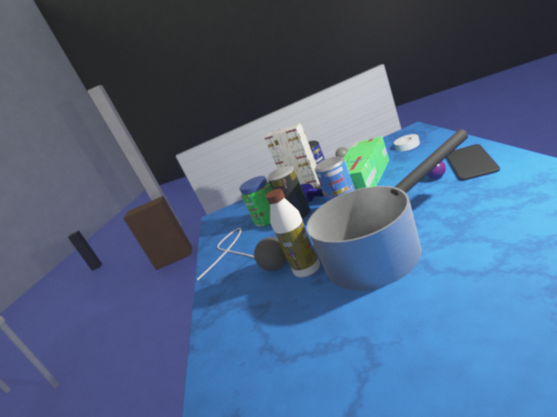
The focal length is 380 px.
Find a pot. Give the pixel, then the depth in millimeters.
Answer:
[368, 216], 703 millimeters

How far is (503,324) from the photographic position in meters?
0.439

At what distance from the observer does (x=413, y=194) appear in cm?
78.8

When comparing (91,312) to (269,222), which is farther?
(91,312)

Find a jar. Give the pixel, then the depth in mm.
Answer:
(257,199), 896 mm

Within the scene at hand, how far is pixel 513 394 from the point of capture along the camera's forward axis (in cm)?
36.8

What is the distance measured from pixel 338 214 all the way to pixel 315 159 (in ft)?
1.091

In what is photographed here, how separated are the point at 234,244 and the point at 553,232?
62.4 cm

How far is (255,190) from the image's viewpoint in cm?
89.0

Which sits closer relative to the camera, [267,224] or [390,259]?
[390,259]

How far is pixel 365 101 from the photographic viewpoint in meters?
1.304

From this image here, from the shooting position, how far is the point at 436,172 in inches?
30.89

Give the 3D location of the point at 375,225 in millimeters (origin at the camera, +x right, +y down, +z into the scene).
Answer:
(183, 32, 708)

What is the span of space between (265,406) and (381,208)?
0.386 m

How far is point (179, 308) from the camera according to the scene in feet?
6.910

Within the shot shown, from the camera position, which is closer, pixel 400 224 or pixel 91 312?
pixel 400 224

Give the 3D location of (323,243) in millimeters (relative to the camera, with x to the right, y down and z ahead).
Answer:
(69, 54, 575)

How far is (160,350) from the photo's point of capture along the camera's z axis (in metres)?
1.830

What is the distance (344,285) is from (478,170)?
0.387 metres
